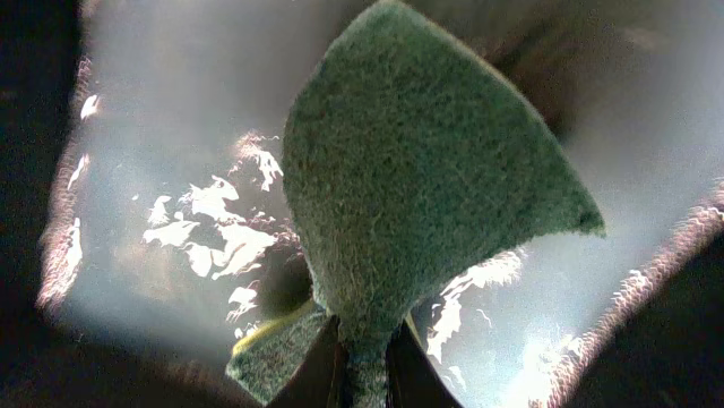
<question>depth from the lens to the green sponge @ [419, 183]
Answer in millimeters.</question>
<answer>79</answer>
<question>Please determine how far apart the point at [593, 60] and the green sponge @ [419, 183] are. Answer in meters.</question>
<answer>0.052</answer>
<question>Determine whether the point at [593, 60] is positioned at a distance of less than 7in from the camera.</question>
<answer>yes</answer>
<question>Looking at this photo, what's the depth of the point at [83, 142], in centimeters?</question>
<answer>10.7</answer>
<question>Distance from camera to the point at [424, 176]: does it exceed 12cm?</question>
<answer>no</answer>
